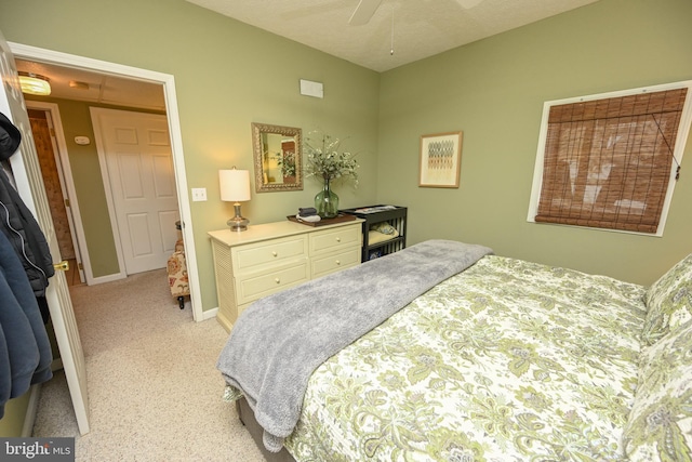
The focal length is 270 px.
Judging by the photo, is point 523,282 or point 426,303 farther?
point 523,282

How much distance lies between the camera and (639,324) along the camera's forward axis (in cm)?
121

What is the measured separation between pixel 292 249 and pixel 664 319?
2.25 m

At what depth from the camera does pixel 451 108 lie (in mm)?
3016

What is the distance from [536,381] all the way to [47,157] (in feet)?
20.5

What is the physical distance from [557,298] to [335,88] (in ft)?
9.71

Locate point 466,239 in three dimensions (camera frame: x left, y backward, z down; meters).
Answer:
(-1.36, -3.10, 0.10)

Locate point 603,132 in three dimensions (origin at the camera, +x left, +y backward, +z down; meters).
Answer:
(-2.06, -2.19, -0.79)

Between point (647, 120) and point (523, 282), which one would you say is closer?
point (523, 282)

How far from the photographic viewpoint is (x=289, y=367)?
1003mm

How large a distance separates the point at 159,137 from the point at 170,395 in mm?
3472

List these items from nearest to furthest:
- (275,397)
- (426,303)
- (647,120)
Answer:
1. (275,397)
2. (426,303)
3. (647,120)

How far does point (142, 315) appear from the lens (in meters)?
2.69

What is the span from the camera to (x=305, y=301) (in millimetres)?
1338

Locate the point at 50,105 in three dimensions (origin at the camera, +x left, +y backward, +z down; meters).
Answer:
(3.28, -3.04, -1.39)

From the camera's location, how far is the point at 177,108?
2199 millimetres

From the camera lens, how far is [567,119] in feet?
7.66

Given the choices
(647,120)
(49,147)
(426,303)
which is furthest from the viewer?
(49,147)

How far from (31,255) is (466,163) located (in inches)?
130

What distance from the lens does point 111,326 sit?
2490 mm

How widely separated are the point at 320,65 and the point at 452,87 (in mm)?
1461

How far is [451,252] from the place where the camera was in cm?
203
